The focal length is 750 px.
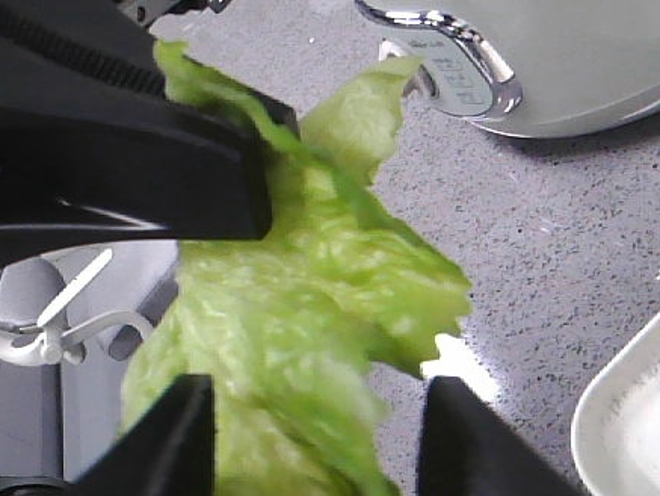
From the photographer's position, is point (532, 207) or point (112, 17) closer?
point (112, 17)

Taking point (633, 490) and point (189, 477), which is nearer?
point (189, 477)

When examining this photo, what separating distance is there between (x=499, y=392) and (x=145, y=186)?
258 mm

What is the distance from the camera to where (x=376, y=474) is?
4.43 inches

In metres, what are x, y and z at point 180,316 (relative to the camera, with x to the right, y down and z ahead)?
(-0.029, 0.013, 0.146)

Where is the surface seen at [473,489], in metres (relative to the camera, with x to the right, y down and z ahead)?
(0.017, 0.028, 0.089)

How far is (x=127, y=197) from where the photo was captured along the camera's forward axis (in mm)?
147

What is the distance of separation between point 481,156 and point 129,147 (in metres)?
0.361

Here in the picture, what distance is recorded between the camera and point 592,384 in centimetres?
31.4

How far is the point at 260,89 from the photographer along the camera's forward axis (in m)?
0.779

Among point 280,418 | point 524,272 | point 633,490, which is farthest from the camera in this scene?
point 524,272

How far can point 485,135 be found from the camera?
0.480 meters

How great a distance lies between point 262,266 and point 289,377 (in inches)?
0.98

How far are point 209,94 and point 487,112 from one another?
10.40 inches

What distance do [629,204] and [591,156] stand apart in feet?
0.150

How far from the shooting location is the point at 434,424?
10.6 cm

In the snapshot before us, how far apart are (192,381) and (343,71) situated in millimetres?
589

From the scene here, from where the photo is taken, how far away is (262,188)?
0.436 feet

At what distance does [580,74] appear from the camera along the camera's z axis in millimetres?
335

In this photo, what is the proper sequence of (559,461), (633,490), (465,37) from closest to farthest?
1. (633,490)
2. (559,461)
3. (465,37)

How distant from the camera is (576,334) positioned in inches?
13.69

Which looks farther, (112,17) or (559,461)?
(559,461)

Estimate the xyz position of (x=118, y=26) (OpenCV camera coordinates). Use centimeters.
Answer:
(-4.2, -4.4, 15.0)
